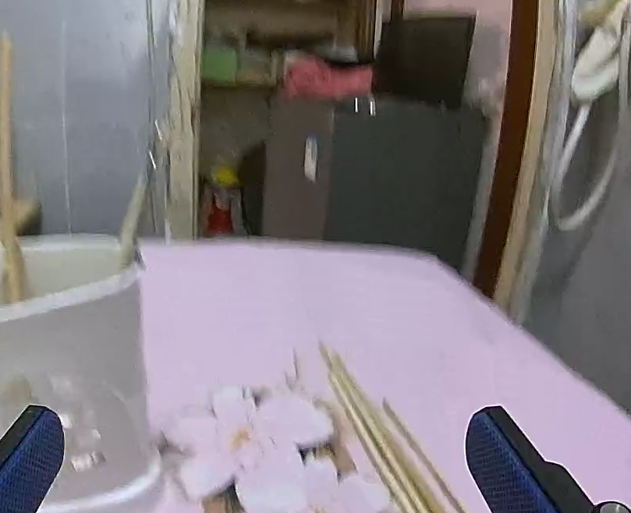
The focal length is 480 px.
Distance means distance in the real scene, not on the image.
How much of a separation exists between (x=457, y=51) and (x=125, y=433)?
1327 millimetres

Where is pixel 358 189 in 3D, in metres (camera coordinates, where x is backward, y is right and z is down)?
(-1.204, 0.110, -0.168)

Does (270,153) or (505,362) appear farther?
(270,153)

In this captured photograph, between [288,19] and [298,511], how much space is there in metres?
2.013

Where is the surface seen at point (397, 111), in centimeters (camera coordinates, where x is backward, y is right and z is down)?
(-117.5, 21.4, -36.8)

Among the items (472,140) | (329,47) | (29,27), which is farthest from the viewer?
(329,47)

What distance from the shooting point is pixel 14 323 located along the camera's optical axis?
0.136m

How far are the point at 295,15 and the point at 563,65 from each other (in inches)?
53.30

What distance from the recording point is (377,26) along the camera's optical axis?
185.6 cm

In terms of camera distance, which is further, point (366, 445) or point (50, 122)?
point (50, 122)

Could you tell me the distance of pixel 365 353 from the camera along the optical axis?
1.185ft

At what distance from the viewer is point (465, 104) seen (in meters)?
1.295

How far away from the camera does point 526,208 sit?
0.949 meters

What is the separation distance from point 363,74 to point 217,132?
2.208 ft

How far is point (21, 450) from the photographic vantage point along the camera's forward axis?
76mm

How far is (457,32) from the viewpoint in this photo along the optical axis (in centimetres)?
121.8

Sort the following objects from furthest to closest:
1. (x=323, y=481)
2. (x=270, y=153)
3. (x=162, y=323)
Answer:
(x=270, y=153) > (x=162, y=323) > (x=323, y=481)

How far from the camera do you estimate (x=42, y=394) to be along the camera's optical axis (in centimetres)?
15.1

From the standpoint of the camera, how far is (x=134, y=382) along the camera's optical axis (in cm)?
18.1

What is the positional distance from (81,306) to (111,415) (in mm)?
54

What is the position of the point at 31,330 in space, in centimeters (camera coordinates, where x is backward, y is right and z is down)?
(-14.0, -9.5, 2.5)

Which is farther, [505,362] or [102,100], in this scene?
[102,100]

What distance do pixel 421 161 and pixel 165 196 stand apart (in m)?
0.752
